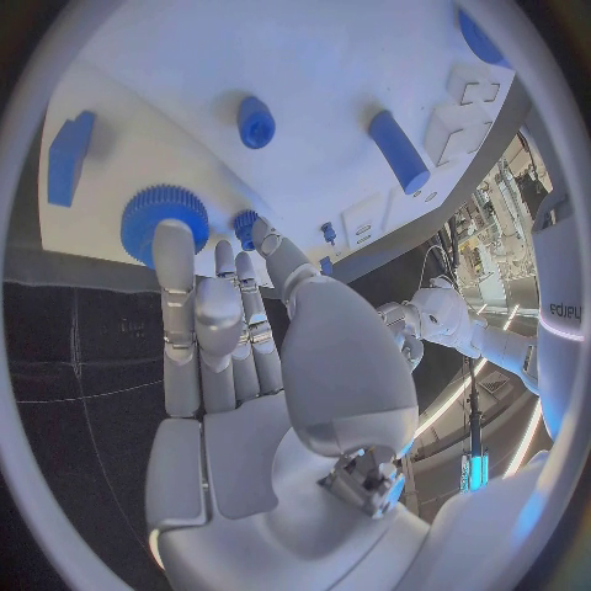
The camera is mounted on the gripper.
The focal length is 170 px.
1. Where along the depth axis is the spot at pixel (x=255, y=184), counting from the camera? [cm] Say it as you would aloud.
nine centimetres
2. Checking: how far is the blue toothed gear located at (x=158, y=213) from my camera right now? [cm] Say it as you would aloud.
seven centimetres
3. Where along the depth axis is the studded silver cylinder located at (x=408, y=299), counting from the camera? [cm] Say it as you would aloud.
not in frame
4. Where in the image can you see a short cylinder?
(x=399, y=150)
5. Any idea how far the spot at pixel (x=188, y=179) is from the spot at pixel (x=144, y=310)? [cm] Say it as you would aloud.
sixty-five centimetres
